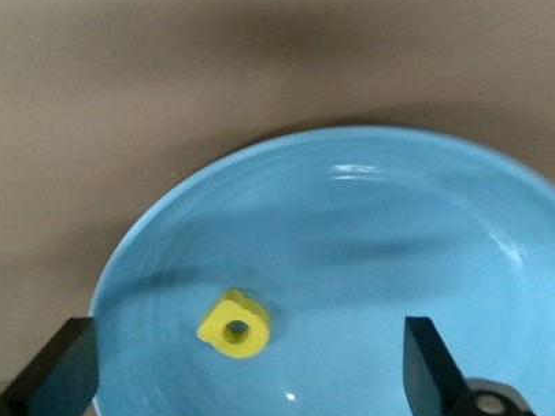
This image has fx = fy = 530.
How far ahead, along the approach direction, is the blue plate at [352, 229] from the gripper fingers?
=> Roughly 3.7 centimeters ahead of the tips.
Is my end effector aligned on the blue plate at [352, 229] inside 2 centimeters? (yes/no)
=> no
